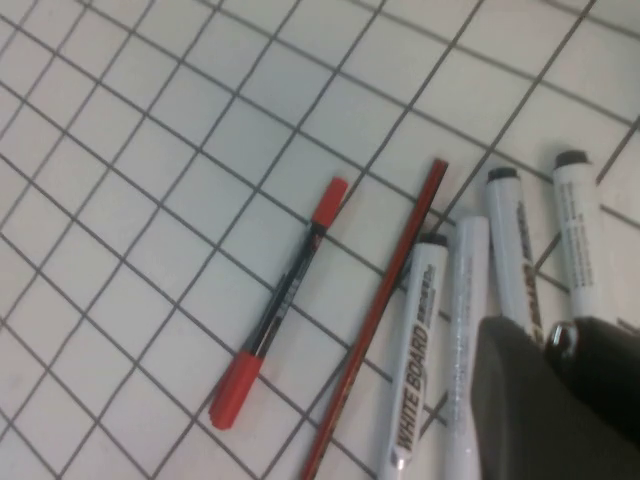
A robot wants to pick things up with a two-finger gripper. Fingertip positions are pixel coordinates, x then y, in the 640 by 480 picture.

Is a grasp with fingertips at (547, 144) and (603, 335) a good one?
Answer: Yes

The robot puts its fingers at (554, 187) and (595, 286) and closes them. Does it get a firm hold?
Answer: No

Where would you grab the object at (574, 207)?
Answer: [[573, 138], [590, 334]]

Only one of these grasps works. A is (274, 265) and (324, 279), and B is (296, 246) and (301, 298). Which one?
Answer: A

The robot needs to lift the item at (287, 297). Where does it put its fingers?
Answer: [[259, 289], [310, 315]]

